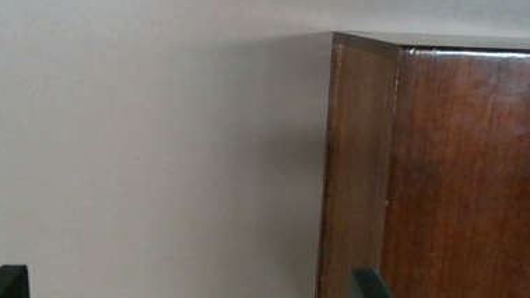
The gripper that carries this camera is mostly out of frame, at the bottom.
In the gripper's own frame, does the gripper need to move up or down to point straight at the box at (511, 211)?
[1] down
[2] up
1
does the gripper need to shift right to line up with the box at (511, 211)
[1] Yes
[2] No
1
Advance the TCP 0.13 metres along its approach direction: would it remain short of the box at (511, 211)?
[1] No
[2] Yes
2
